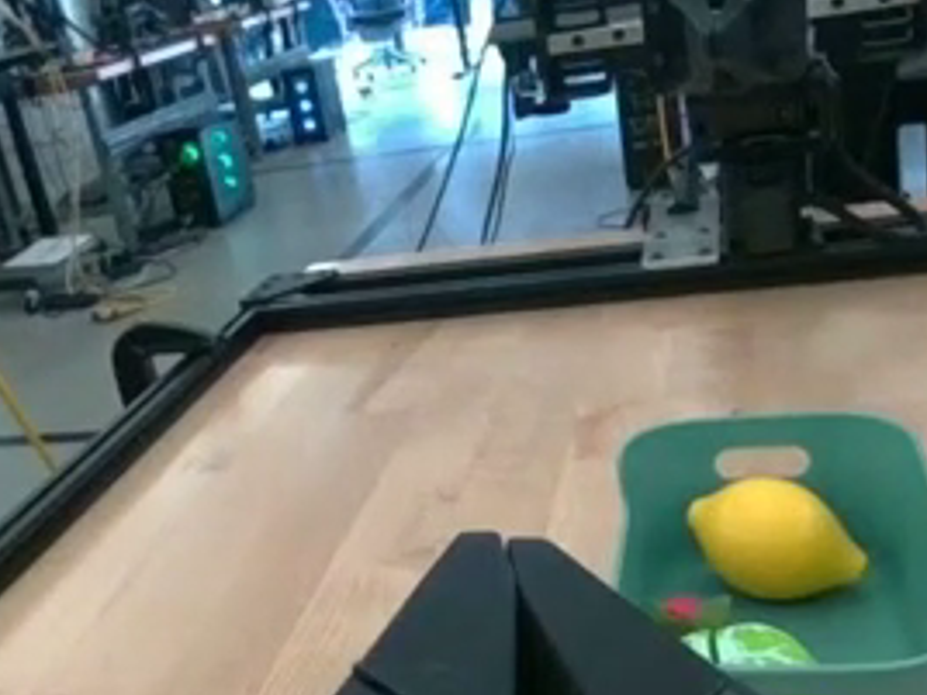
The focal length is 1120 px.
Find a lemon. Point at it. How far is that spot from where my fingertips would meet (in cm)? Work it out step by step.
Where the fingertips would meet: pixel (517, 597), depth ≈ 11.0 cm
Lemon: pixel (776, 548), depth ≈ 38.8 cm
Ahead = object depth - fingertip depth = 38.8 - 11.0 = 27.8 cm
Right of the fingertips ≈ 11.6 cm
Down from the fingertips ≈ 3.2 cm
Straight-line distance = √(ahead² + right² + down²) = √(27.8² + 11.6² + 3.2²) = 30.3 cm
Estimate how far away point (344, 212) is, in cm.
407.7
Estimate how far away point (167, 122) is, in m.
4.251
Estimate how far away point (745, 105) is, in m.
0.695
